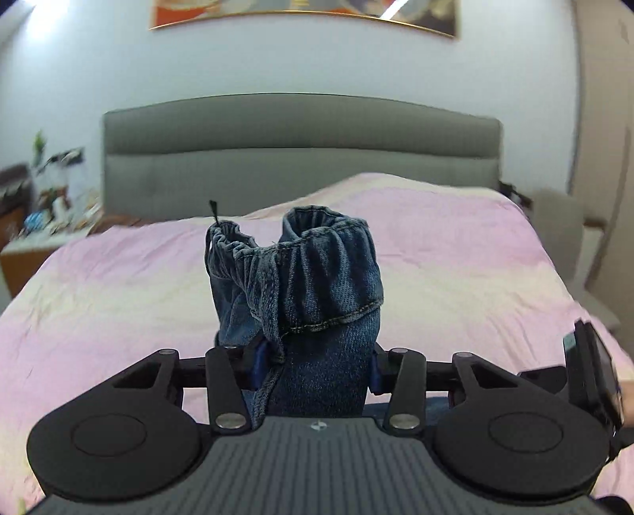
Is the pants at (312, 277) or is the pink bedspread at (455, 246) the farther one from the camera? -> the pink bedspread
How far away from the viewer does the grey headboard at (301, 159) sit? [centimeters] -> 109.3 centimeters
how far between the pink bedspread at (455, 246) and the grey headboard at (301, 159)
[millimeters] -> 662 millimeters
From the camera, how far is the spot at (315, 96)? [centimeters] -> 103.6 centimeters
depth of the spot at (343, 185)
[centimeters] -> 102.3 centimeters
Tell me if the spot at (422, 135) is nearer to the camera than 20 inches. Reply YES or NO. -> NO
